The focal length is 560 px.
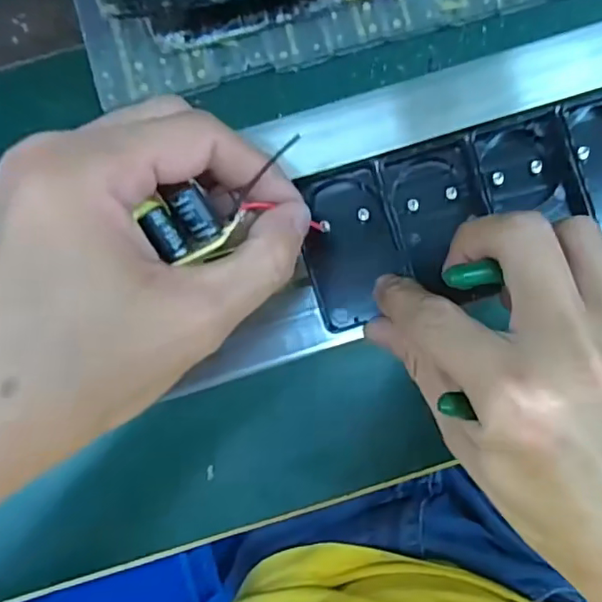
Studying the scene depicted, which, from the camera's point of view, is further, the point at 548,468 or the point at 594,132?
the point at 594,132

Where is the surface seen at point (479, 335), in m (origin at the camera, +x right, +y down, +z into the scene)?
(0.063, 0.011, 0.187)

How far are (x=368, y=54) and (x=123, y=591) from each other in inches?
20.34

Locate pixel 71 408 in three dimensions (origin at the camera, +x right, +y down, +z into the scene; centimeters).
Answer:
(-6.1, 3.0, 17.5)

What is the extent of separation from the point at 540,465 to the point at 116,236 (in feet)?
0.490

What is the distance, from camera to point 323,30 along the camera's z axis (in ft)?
1.047

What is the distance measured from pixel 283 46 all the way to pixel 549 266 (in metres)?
0.219

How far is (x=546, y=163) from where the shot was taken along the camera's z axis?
24.8 cm

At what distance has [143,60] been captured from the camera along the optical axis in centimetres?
33.9

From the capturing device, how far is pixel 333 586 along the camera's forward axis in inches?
16.37

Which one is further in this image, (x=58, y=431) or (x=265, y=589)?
(x=265, y=589)

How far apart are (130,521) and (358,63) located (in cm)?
31.3

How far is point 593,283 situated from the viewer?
184mm

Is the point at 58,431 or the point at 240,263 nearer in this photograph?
the point at 58,431

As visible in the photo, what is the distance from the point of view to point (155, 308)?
0.182 meters

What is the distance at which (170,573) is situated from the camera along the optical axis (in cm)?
64.8

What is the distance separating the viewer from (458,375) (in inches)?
7.52

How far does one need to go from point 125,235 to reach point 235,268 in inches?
1.41

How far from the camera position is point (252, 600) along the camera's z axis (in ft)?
1.501

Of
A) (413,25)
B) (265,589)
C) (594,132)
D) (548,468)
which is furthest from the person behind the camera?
(265,589)

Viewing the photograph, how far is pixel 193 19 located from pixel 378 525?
1.204 feet

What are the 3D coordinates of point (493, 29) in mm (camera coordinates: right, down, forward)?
(115, -161, 311)

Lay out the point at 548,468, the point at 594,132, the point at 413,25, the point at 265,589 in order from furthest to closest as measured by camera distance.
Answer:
the point at 265,589
the point at 413,25
the point at 594,132
the point at 548,468
